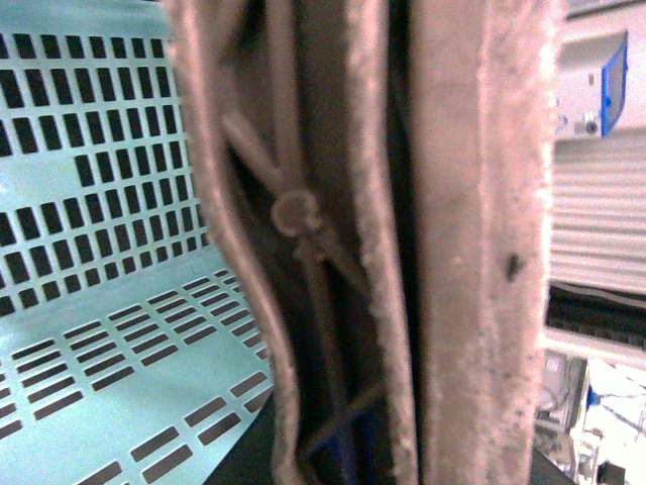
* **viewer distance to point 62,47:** 0.132 m.
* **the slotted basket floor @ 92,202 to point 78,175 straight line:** 0.011 m.
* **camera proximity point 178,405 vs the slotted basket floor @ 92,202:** Point 178,405.
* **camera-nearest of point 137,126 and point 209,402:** Point 209,402.
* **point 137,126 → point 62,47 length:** 0.033 m.
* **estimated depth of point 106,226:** 0.154 m.
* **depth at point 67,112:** 0.137 m.
